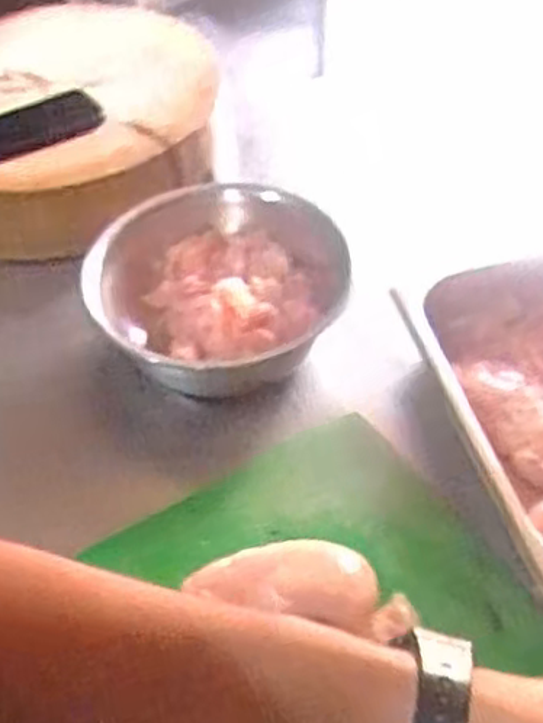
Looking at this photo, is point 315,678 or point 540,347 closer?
point 315,678

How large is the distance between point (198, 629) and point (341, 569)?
315 millimetres

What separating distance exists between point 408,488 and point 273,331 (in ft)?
0.611

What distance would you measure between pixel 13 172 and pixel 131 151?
12.2cm

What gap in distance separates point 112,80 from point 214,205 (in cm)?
24.5

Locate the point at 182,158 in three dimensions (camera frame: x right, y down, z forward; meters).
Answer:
(-0.092, -0.208, 0.922)

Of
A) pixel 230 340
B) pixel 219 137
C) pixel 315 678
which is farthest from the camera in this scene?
pixel 219 137

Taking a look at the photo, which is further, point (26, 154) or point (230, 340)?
point (26, 154)

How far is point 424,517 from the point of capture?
2.296ft

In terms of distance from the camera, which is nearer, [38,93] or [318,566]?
[318,566]

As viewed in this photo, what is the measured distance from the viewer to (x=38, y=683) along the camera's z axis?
0.348 m

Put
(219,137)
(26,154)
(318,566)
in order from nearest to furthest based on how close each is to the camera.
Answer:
1. (318,566)
2. (26,154)
3. (219,137)

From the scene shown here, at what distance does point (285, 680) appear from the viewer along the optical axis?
1.105ft

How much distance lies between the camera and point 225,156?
3.563ft

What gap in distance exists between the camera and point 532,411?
75.2cm

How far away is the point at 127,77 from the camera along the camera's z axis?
3.310 feet

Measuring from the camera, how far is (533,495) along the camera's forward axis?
707 mm

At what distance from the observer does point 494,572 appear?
684mm

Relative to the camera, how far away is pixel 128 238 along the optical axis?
86.4 centimetres

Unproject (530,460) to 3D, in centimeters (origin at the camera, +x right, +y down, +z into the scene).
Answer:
(19.9, 7.7, 71.3)

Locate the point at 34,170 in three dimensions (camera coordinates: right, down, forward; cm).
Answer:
(-24.2, -19.4, 90.2)

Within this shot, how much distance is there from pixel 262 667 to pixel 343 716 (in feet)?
0.112

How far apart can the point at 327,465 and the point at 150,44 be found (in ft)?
1.942
